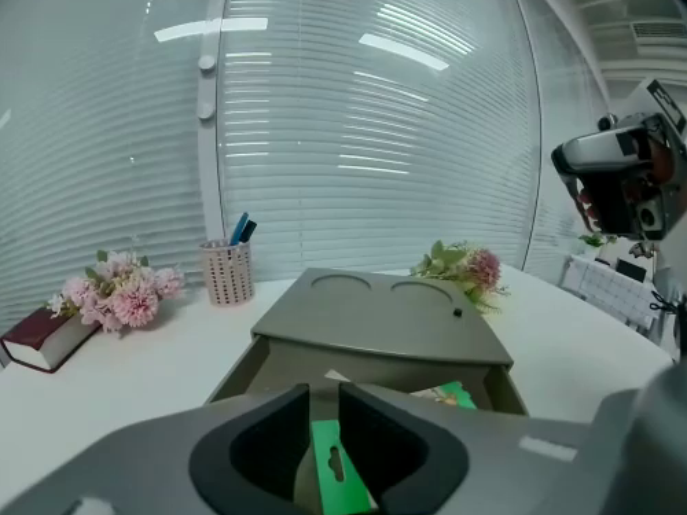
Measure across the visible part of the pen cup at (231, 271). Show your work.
Actual size ≈ 7.3 cm
Edge pixels: (204, 274), (251, 269)
Size in the image = sqrt((251 - 204)^2 + (274 - 269)^2) = 47 px
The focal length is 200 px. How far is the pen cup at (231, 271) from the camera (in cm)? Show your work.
Distance from the camera = focal length * actual size / size in the image = 200 * 7.3 / 47 = 31.1 cm
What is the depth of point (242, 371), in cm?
15.7
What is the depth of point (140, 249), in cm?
33.1
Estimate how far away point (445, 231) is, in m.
0.531
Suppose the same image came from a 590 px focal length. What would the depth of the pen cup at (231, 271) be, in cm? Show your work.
Distance from the camera = focal length * actual size / size in the image = 590 * 7.3 / 47 = 91.6 cm
